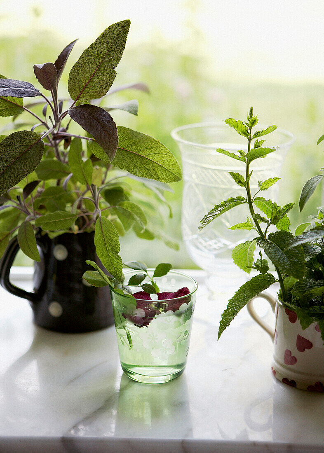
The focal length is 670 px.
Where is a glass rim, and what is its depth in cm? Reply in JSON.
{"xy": [219, 124], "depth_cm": 77.0}
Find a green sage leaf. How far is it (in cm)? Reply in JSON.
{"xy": [98, 64], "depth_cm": 54.3}
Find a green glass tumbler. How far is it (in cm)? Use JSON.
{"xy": [155, 327], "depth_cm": 58.5}
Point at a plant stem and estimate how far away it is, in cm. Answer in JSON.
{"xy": [257, 222], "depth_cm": 55.6}
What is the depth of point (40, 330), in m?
0.698
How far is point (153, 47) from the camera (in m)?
0.804
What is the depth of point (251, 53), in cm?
79.0
